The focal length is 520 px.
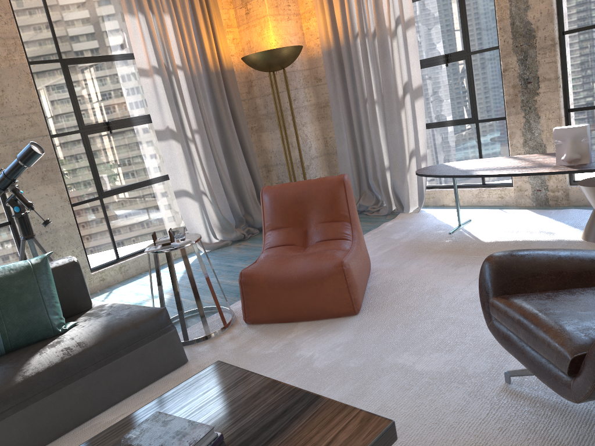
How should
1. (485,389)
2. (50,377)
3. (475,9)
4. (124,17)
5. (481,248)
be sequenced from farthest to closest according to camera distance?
(124,17) → (475,9) → (481,248) → (50,377) → (485,389)

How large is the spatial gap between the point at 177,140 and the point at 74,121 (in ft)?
3.14

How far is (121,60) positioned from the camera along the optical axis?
16.2 feet

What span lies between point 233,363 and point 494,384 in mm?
1358

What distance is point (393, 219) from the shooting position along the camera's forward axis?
5138mm

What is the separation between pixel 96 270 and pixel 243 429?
3522 millimetres

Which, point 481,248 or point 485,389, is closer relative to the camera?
point 485,389

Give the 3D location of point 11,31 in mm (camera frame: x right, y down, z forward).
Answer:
(-2325, -1555, 4186)

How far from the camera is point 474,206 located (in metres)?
5.06

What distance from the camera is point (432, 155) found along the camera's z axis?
531 cm

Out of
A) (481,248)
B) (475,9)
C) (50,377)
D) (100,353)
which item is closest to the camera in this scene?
(50,377)

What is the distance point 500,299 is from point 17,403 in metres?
2.13

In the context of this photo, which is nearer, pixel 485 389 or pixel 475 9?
pixel 485 389

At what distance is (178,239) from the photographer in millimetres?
3185

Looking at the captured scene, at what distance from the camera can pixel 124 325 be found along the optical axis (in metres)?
2.74

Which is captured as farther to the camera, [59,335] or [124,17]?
[124,17]

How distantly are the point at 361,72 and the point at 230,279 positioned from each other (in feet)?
8.34

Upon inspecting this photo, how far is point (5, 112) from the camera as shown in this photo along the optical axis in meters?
4.17

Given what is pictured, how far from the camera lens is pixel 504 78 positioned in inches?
178

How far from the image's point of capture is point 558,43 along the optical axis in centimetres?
418

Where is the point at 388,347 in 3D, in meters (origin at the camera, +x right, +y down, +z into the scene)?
(0.47, 0.65, 2.67)

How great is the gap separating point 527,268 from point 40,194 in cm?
389

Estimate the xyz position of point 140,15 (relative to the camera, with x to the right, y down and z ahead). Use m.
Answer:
(-1.49, -1.97, 4.89)
